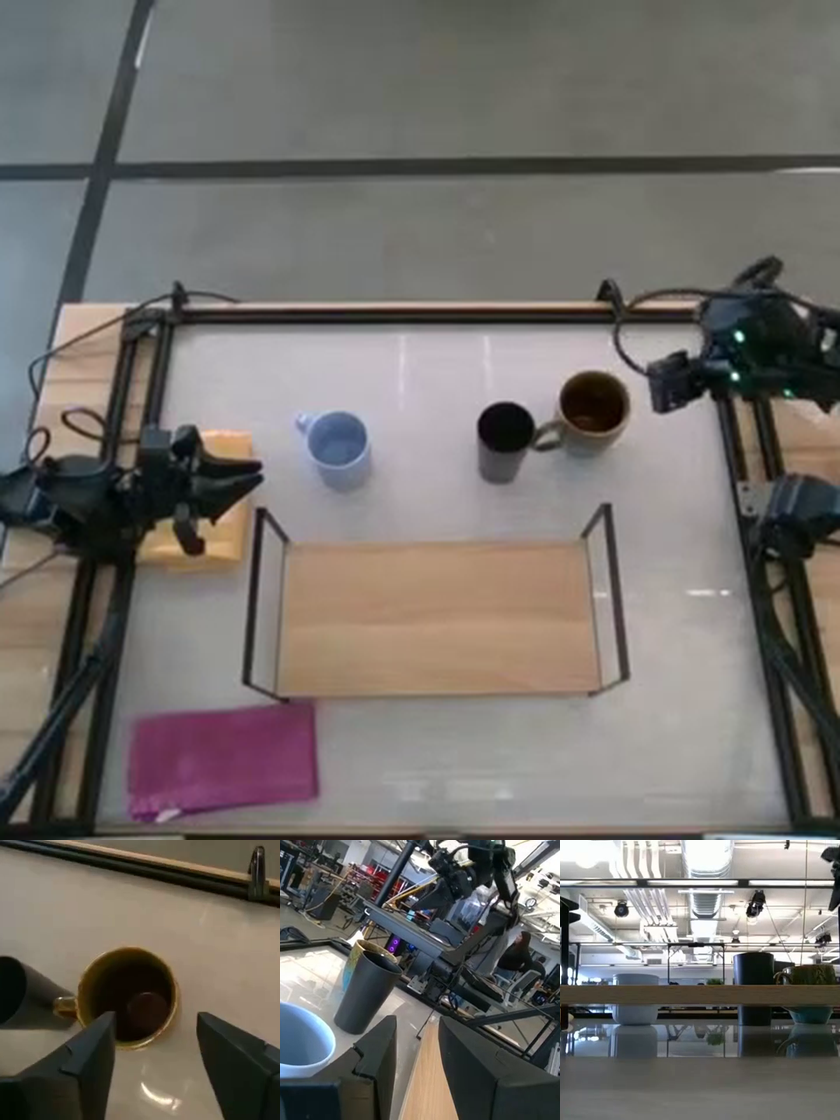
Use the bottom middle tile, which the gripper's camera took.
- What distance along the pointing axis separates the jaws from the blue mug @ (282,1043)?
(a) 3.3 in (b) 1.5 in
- (a) 3.3 in
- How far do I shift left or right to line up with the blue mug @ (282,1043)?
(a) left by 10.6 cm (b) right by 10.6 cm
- (a) left by 10.6 cm
